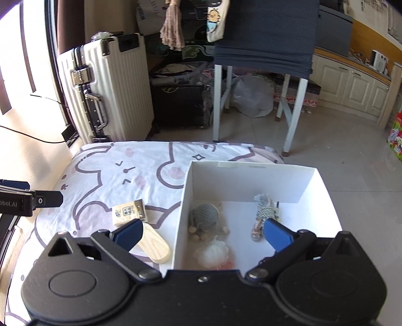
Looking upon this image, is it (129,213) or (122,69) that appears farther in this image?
(122,69)

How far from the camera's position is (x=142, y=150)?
21.76 inches

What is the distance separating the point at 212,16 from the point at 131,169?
571 millimetres

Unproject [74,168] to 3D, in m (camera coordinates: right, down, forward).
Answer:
(-0.432, -0.019, 0.512)

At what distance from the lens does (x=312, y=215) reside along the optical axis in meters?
0.338

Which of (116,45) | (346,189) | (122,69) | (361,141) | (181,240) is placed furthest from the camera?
(361,141)

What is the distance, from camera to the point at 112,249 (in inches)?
2.60

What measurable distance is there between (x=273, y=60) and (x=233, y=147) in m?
0.355

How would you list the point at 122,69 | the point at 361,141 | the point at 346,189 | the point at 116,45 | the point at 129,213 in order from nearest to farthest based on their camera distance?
1. the point at 129,213
2. the point at 116,45
3. the point at 122,69
4. the point at 346,189
5. the point at 361,141

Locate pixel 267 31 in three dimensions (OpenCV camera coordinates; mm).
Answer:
(205, -473, 461)

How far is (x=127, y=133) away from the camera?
2.039 ft

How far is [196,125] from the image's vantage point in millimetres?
940

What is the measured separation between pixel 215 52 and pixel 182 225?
1.965ft

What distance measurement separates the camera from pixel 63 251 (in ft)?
0.213

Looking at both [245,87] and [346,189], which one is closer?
[346,189]

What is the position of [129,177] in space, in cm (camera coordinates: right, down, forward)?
(-20.4, 0.8, 47.8)

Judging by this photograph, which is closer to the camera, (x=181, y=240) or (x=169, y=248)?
(x=181, y=240)

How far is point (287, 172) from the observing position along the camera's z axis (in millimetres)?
353

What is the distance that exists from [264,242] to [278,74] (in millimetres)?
1128

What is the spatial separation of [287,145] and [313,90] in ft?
2.048

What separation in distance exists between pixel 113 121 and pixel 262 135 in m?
0.724

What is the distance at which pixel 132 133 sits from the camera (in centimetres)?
66.8

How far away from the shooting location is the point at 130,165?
0.510m
